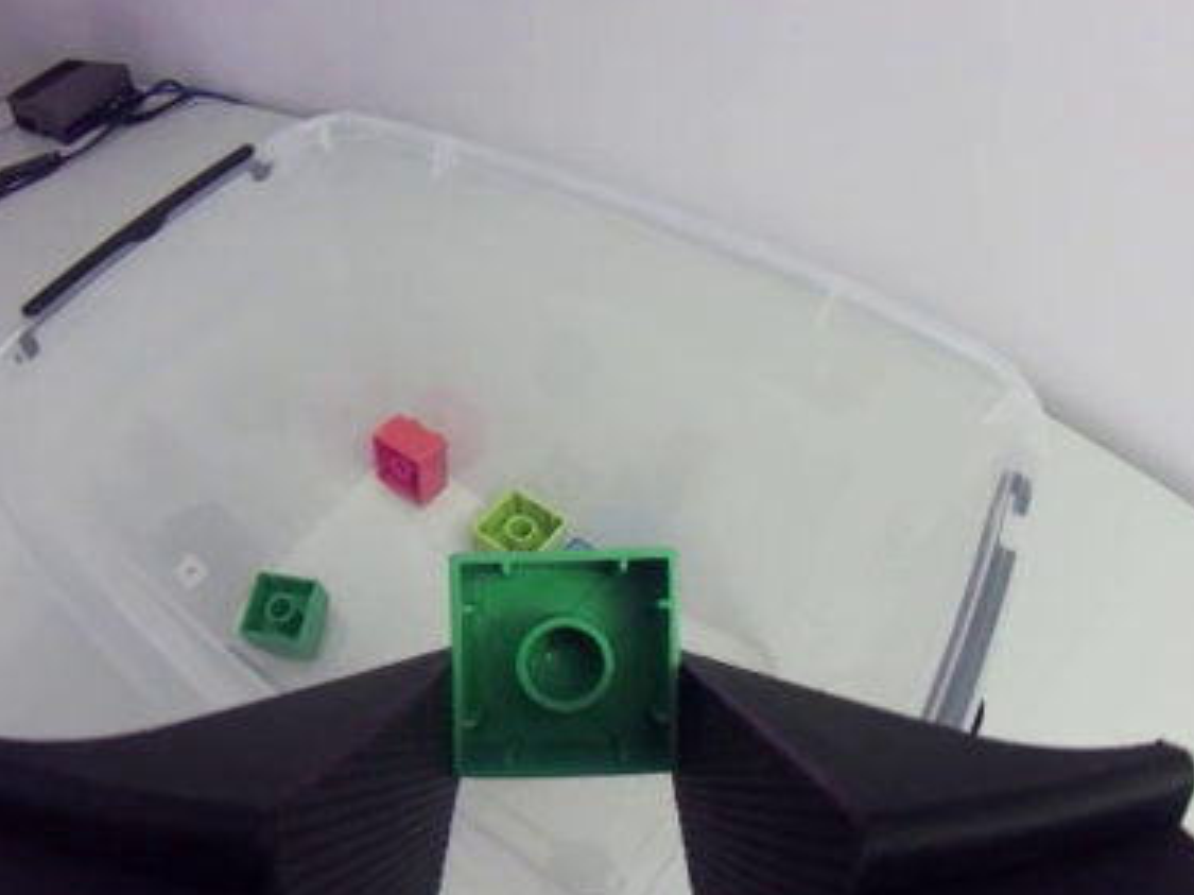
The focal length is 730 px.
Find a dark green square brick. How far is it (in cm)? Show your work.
Position in the image: (558, 613)
Edges: (565, 552), (565, 775)
Apparent size = 775 - 552 = 223 px
Real size ~ 3.3 cm
Depth = focal length * real size / apparent size = 730 * 3.3 / 223 = 10.8 cm
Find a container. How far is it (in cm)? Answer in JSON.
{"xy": [135, 418], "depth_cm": 24.2}
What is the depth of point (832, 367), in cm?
20.4
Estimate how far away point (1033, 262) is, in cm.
35.6
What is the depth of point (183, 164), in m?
0.590
